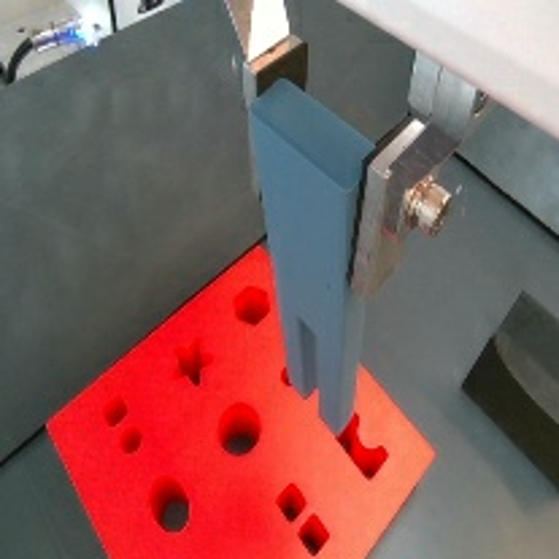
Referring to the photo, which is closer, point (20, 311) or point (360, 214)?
point (360, 214)

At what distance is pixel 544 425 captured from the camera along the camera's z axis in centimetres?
36.4

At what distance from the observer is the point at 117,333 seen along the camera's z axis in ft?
1.395

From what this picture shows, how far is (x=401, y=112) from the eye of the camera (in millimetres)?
620

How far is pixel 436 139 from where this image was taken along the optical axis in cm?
10.5

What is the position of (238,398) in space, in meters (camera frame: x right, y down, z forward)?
(-0.035, 0.077, 0.363)

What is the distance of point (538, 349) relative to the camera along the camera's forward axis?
44.0 centimetres

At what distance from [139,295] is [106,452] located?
0.133m

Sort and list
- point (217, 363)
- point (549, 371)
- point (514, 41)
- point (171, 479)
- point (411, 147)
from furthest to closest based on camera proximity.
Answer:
1. point (549, 371)
2. point (217, 363)
3. point (171, 479)
4. point (411, 147)
5. point (514, 41)

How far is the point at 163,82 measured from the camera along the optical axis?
440 mm

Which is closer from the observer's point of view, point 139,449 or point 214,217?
point 139,449

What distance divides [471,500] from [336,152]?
0.351m

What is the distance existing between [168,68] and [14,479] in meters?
0.326

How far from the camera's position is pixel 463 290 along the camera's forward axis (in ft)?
1.604

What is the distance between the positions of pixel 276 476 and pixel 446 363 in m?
0.218

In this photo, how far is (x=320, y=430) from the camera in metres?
0.351

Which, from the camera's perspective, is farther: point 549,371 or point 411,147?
point 549,371

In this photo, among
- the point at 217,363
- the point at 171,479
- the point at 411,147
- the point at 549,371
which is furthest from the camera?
the point at 549,371

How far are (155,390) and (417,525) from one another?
0.811ft

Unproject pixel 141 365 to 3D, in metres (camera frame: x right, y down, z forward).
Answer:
(-0.121, 0.057, 0.375)

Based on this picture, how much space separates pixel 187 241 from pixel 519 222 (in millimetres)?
423

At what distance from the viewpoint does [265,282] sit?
424 millimetres

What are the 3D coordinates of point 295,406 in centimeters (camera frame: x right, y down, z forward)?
(1.4, 8.2, 36.1)
